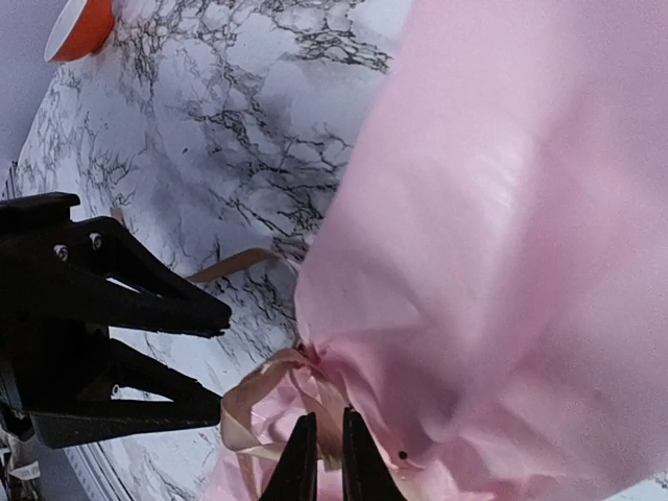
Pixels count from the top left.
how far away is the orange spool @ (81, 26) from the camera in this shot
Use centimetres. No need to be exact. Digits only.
28

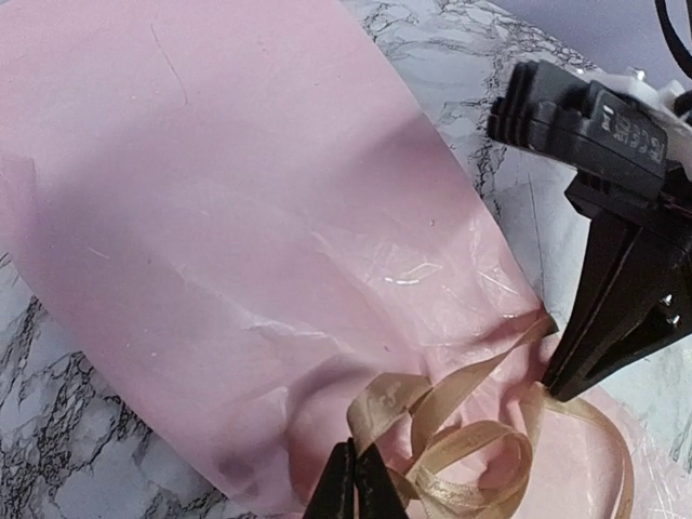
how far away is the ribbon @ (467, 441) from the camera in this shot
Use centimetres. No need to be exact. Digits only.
11

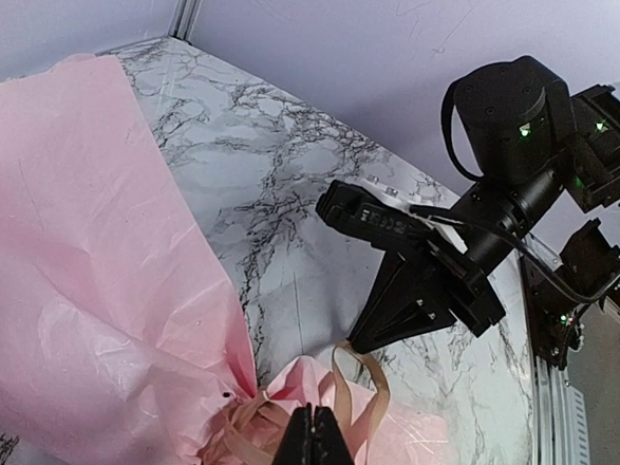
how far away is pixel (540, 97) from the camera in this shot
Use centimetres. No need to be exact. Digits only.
16

